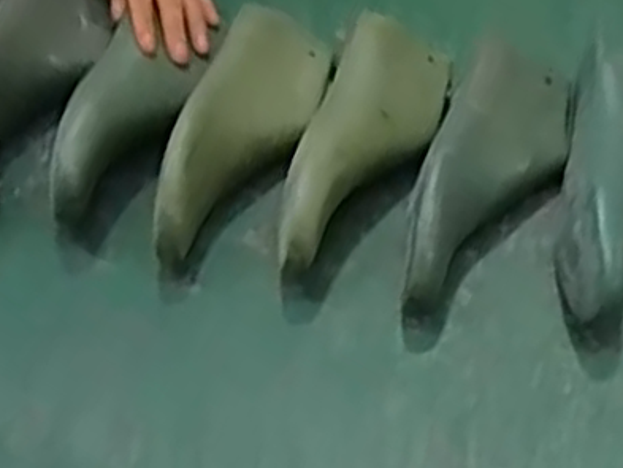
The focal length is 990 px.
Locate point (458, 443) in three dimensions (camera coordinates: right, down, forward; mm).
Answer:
(104, 147, 677)

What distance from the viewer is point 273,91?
32.49 inches

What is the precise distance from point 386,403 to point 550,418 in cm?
11.9

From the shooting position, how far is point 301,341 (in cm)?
74.4

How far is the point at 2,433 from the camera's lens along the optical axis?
2.373 ft

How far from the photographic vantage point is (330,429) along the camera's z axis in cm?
69.0

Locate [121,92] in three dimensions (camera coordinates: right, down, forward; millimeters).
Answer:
(-151, -112, 828)

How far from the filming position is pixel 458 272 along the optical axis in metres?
0.767

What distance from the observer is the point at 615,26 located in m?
0.901

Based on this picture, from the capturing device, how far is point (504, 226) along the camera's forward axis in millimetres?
779

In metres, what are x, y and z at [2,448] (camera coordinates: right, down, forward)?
(-0.220, 0.154, 0.717)

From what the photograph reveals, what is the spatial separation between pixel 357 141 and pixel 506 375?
0.211 m

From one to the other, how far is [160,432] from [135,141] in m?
0.258

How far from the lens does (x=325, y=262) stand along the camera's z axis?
0.783 meters

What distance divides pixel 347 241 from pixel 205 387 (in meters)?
0.164

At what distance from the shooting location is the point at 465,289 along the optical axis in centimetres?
75.7

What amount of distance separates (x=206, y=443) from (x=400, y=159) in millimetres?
268
